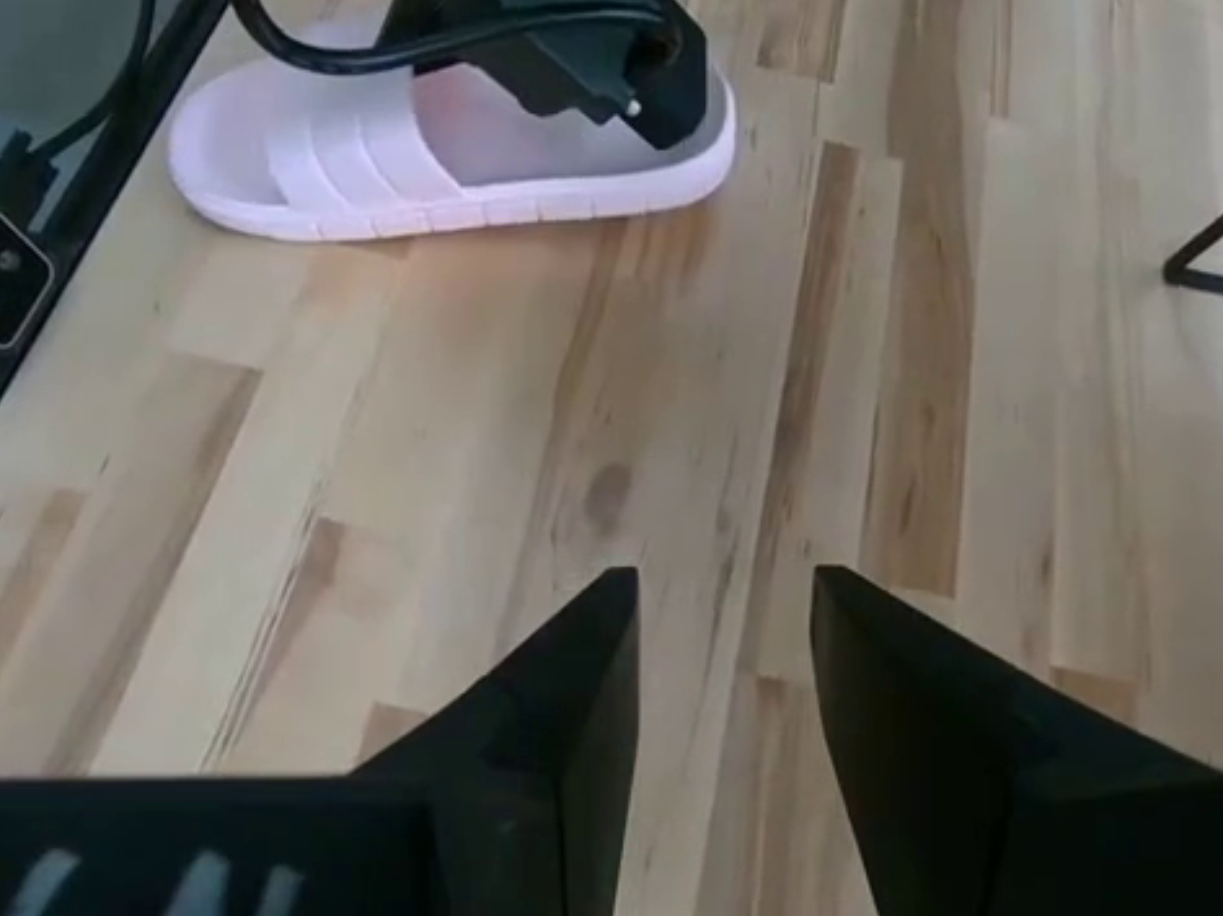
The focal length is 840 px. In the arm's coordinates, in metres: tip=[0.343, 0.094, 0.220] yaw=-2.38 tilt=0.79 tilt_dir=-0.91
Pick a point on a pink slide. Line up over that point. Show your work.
Pink slide: at (316, 159)
Going straight down, the gripper lands at: (626, 755)
Offset right in the picture ≈ -0.139 m
Offset up in the picture ≈ 0.231 m
Picture right, in the arm's axes = (cos(yaw), sin(yaw)) = (cos(-2.38), sin(-2.38)) = (-0.724, -0.690)
Picture up, in the arm's axes = (-sin(yaw), cos(yaw)) = (0.690, -0.724)
Move = offset right * picture right + offset up * picture up = -0.139 * (-0.724, -0.690) + 0.231 * (0.690, -0.724) = (0.260, -0.071) m
Target = tip + move = (0.343, 0.094) + (0.260, -0.071) = (0.603, 0.023) m
Length of the move = sqrt(0.260^2 + (-0.071)^2) = 0.270 m
Lined up before moving (within 0.02 m)? 0.270 >= 0.02, so no
